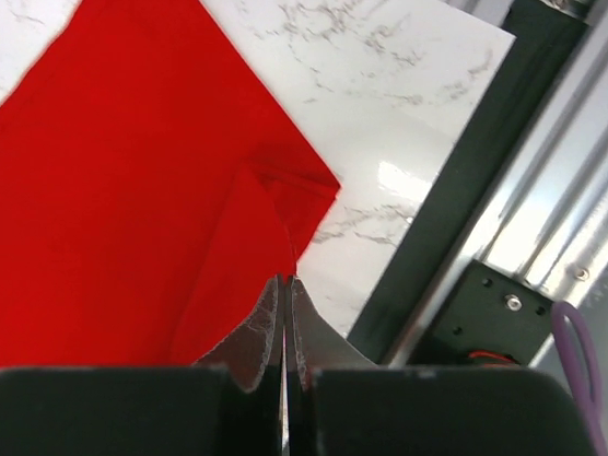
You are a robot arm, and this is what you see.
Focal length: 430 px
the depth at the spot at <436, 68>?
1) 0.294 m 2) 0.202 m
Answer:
1
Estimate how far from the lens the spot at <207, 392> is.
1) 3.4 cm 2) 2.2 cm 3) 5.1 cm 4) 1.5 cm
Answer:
1
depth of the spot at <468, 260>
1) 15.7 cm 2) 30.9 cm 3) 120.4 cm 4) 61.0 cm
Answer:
2
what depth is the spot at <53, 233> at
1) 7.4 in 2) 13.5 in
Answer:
2
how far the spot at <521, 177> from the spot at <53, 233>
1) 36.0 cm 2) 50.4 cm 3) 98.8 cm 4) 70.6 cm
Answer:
1
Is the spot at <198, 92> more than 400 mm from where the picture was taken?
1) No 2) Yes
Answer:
1
